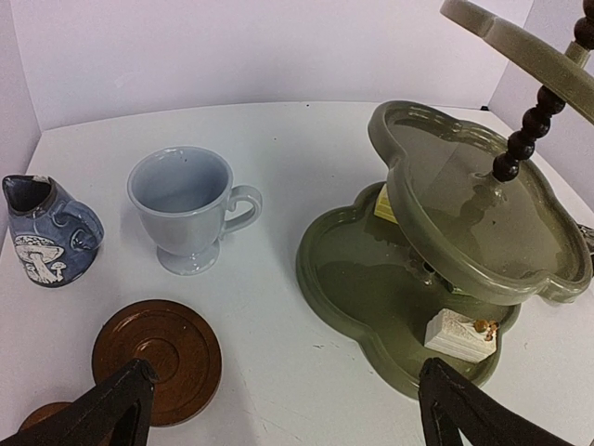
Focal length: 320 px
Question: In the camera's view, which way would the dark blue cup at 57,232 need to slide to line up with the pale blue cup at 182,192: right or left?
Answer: right

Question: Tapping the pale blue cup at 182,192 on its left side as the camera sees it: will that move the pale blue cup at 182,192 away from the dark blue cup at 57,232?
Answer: yes

